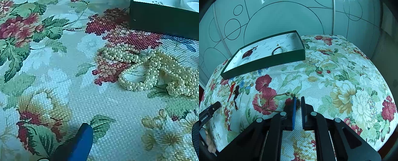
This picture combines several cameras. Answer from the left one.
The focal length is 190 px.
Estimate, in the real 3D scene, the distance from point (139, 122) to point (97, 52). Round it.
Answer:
Just about 0.08 m.
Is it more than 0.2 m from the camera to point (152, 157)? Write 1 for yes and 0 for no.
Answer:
0
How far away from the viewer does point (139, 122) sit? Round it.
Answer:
0.13 m from the camera.
